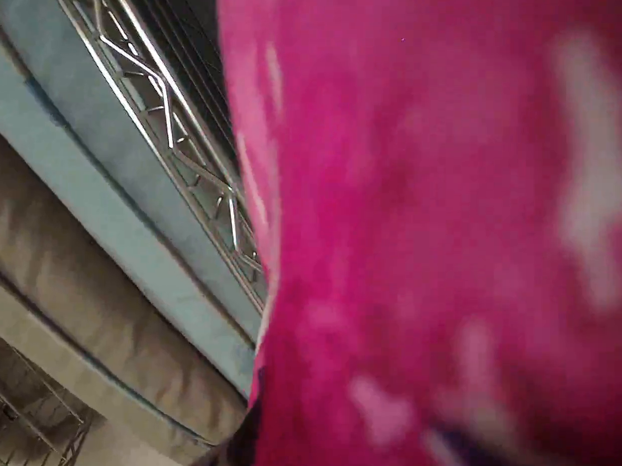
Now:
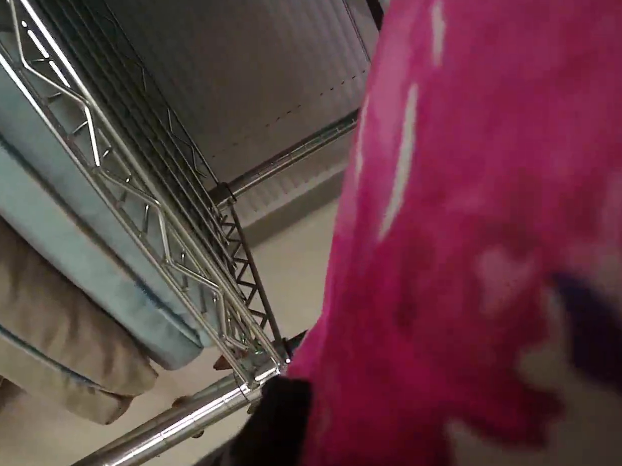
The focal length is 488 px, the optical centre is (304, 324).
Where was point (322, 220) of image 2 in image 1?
hidden
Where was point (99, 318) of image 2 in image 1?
[210, 374]
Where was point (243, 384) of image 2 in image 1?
hidden
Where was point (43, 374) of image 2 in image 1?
[152, 425]
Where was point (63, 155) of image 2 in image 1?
[194, 228]
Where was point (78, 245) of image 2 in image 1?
[198, 308]
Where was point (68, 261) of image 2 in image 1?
[187, 322]
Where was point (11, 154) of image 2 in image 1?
[146, 224]
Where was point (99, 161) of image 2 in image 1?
[237, 245]
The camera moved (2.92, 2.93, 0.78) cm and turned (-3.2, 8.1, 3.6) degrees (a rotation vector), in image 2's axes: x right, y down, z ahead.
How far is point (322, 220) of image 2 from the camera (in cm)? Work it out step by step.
In image 1: hidden, so can't triangulate
Depth by eye ≈ 83.0 cm
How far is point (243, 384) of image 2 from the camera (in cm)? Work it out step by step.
In image 1: hidden, so can't triangulate
Depth by eye ≈ 33.0 cm
